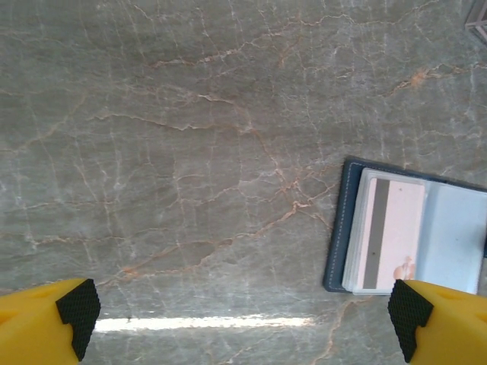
### Is the white card at <384, 236> positioned to the left or right of the gripper in this frame?
[A] right
[B] left
[A]

### How deep is the white card at <384, 236> relative to the fingertips, in the gripper's pointing direction?
[A] 7 centimetres
[B] 24 centimetres
[C] 12 centimetres
[D] 3 centimetres
[C]

